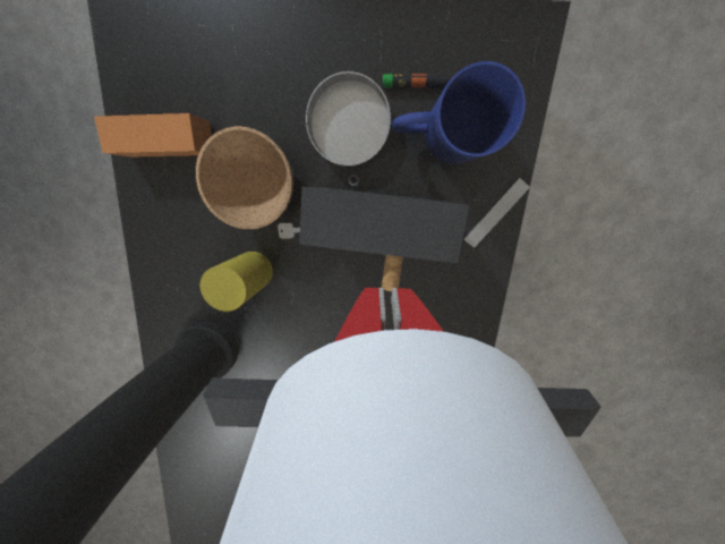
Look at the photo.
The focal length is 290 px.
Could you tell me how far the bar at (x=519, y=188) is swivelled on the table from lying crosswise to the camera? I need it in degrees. 52 degrees
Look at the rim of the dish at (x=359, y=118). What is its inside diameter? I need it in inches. 4 inches
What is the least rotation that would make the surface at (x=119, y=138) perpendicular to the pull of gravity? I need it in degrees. 0 degrees
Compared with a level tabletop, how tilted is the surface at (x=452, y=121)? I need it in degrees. 0 degrees
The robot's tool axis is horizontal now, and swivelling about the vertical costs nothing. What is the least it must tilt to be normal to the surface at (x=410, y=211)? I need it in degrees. 90 degrees
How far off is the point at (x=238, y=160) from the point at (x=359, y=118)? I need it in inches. 6 inches
